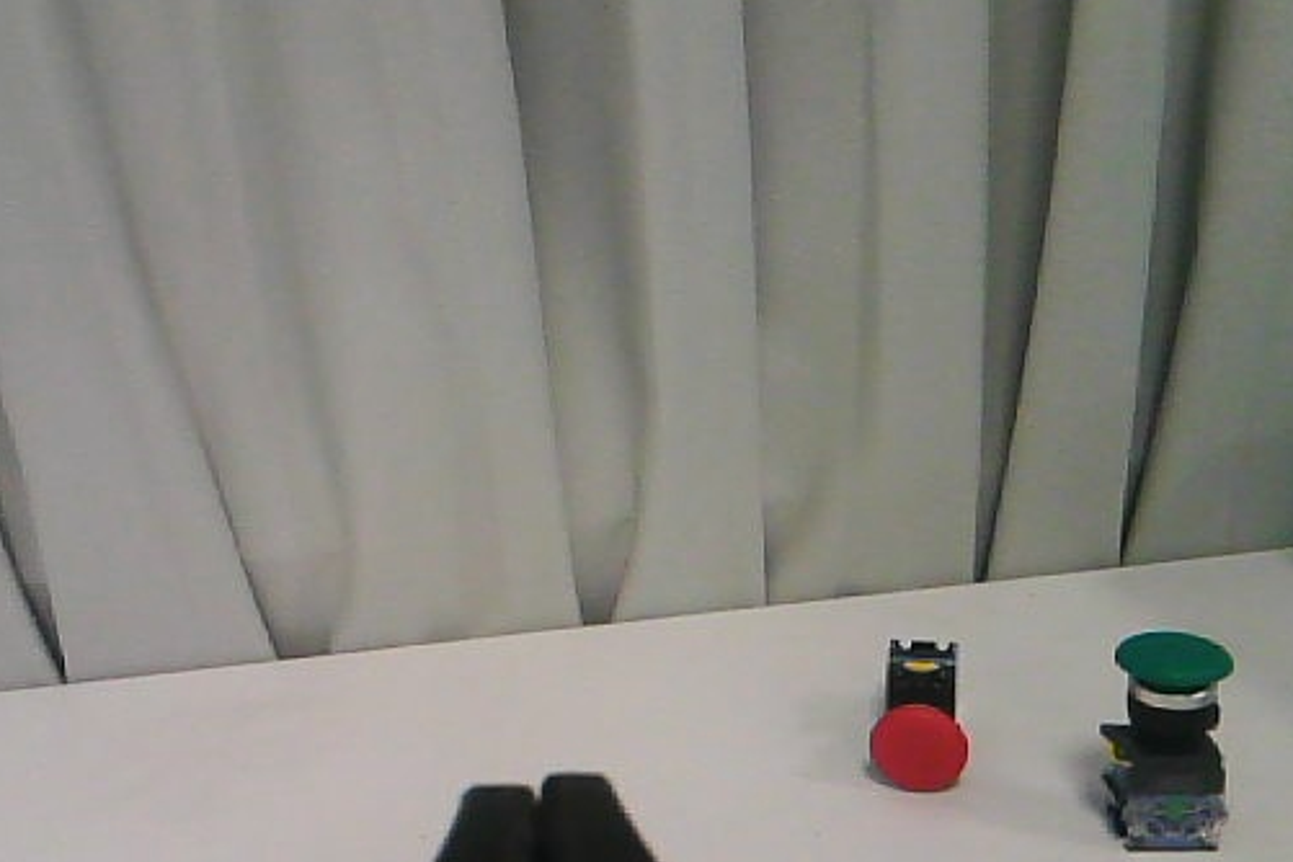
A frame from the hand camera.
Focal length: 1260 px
For a two-finger grasp, how wide is the red cap at (920, 749), in meters? Tell me briefly.
About 0.037 metres, judging by the image.
What's the camera depth reading for the red cap at (920, 749), in meters? Tell me briefly.
Roughly 0.511 metres.
